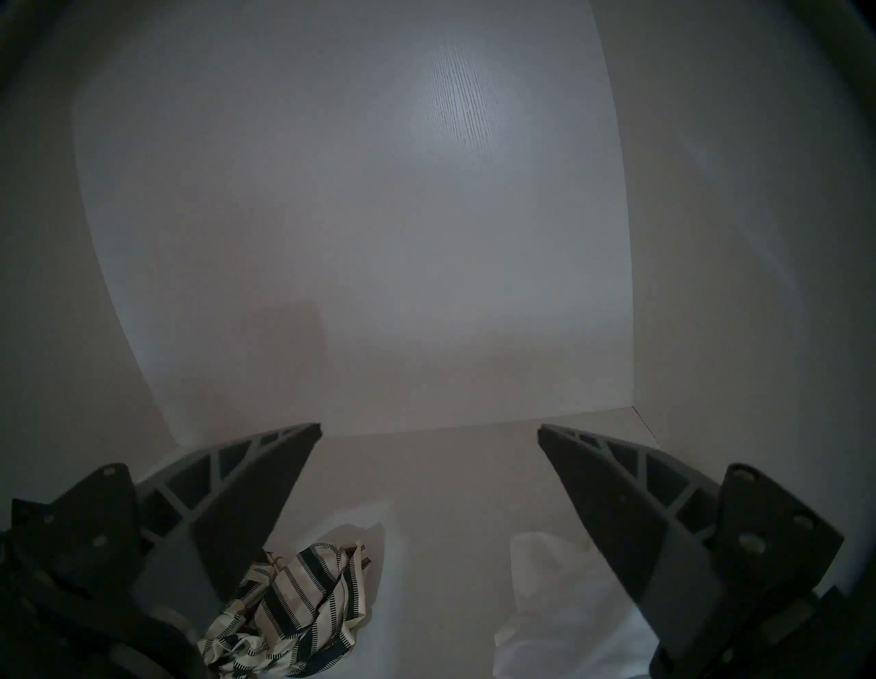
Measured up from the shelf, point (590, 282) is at 206 mm.
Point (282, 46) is 620 mm above the shelf.
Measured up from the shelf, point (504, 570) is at 0 mm.
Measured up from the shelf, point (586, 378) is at 59 mm.
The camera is 330 mm above the shelf.
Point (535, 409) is 15 mm above the shelf.
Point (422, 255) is 288 mm above the shelf.
